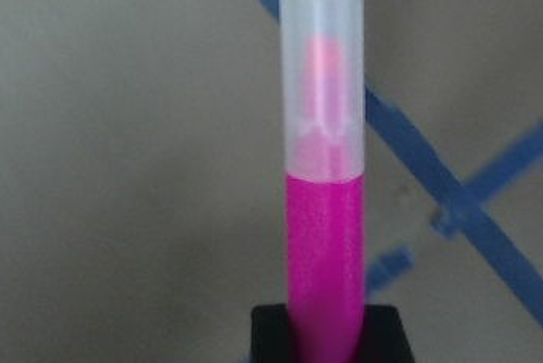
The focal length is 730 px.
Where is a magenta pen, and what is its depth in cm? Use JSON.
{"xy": [320, 19], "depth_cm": 13.4}
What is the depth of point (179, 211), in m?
0.206
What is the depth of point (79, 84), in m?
0.197
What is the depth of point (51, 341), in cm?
21.2
